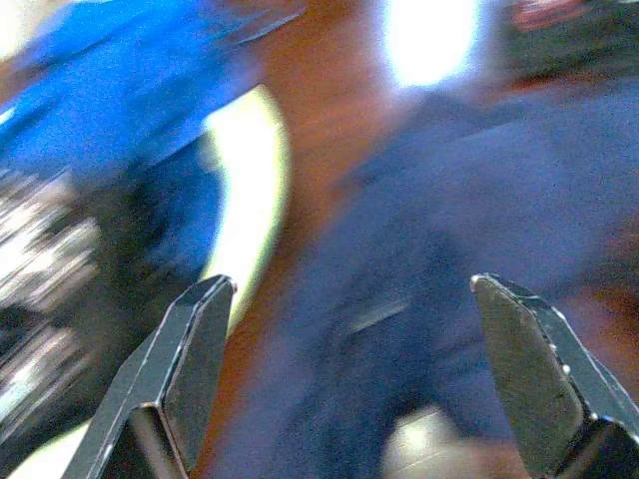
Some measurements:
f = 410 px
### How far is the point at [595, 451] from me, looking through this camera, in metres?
0.066 m

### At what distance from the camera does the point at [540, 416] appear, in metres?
0.077 m

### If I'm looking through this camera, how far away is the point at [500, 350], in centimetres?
9.7 cm

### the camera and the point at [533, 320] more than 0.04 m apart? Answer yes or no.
yes

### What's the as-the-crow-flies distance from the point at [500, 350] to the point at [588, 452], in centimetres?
3.2 cm

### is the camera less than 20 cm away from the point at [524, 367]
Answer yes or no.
yes

